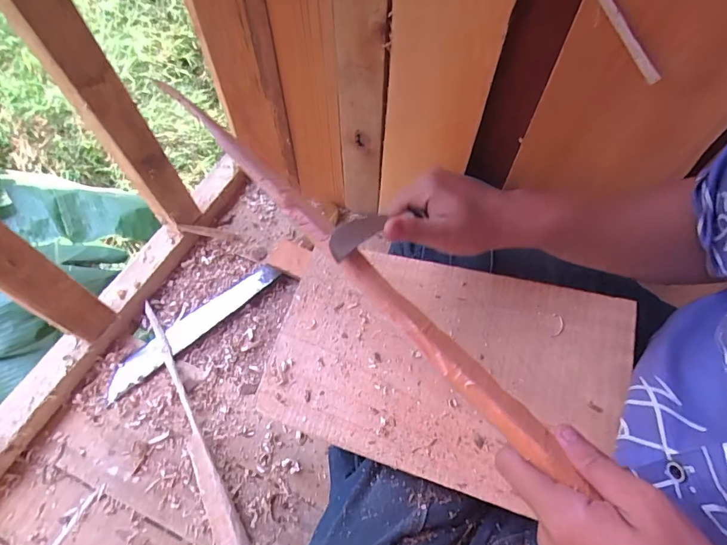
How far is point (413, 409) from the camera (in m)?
0.390
